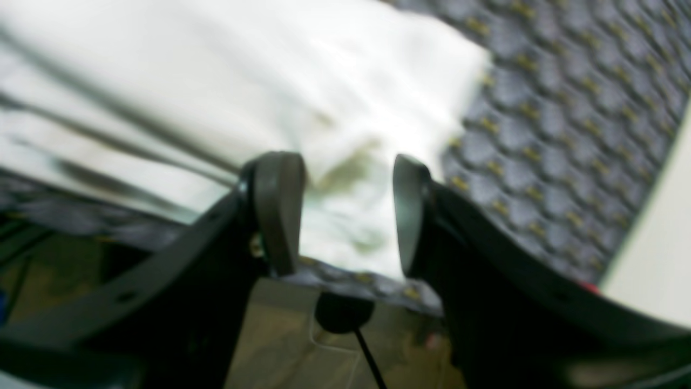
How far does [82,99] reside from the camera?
4.79 inches

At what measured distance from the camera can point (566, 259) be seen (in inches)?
8.91

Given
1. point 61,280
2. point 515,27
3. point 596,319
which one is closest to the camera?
point 596,319

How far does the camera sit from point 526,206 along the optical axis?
204 millimetres

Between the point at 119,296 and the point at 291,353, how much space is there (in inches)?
43.43

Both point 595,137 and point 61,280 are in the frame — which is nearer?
point 595,137

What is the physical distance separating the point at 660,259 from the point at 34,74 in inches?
17.79

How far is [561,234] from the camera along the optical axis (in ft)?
0.718

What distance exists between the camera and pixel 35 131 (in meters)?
0.120

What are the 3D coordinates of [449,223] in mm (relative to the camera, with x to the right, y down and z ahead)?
(28, 8, 80)

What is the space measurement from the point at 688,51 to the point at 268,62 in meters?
0.298

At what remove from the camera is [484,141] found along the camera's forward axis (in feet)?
0.602

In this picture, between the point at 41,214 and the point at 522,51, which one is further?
the point at 522,51

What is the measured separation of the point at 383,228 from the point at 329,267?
1.54 inches

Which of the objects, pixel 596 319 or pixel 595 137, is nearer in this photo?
pixel 596 319

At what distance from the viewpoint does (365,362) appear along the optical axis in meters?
1.113

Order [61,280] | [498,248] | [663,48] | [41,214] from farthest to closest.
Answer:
[61,280], [663,48], [41,214], [498,248]

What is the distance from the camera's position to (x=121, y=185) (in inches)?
5.27

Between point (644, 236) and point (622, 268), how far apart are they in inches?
1.33

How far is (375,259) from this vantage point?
0.583 feet

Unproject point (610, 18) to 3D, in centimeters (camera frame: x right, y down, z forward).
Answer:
(16.7, -11.2, 18.4)

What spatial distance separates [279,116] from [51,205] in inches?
4.30

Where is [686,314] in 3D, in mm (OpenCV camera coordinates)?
(355, 125, 300)
